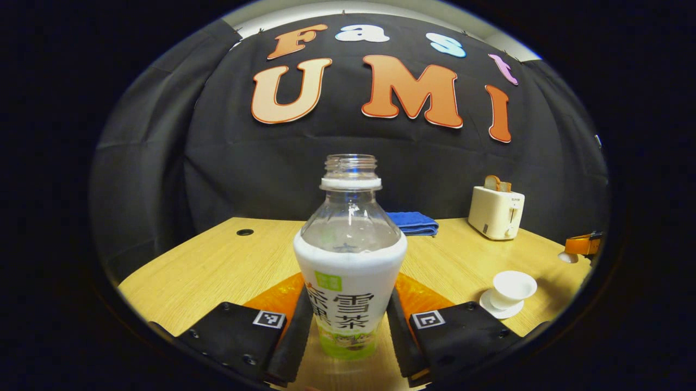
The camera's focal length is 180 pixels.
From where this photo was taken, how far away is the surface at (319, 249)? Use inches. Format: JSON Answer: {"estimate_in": 2.9}
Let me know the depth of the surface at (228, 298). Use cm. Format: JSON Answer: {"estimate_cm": 17.3}
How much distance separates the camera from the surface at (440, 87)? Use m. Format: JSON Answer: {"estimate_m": 0.426}
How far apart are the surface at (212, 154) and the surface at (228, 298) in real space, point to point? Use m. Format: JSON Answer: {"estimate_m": 0.602}
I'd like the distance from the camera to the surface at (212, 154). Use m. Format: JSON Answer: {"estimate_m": 0.504}
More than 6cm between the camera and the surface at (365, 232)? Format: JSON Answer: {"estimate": true}
